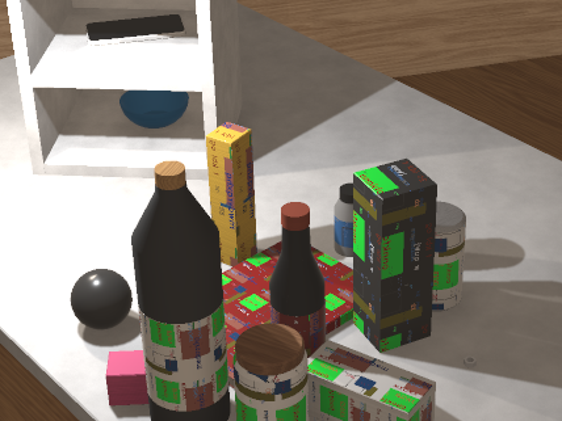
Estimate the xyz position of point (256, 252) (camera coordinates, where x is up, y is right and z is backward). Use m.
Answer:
(-0.055, -0.032, -1.659)

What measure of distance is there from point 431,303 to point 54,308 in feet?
1.518

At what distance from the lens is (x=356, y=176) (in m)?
1.411

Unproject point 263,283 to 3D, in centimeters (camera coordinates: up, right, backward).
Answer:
(-9.1, -2.2, -157.8)

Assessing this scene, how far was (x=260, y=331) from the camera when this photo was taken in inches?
50.92

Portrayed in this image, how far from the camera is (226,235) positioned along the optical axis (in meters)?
1.614

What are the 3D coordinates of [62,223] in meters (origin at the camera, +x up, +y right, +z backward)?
(-0.018, -0.296, -1.735)

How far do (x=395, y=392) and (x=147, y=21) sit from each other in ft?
2.645

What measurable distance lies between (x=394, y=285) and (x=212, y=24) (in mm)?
481

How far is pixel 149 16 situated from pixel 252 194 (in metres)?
0.447

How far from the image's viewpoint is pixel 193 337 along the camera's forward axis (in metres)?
1.294

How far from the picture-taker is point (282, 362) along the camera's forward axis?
1.251 meters

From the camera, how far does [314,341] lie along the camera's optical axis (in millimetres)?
1378

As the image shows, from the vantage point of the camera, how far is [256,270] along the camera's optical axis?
1602mm

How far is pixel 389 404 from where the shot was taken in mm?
1296

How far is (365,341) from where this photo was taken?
1498 mm
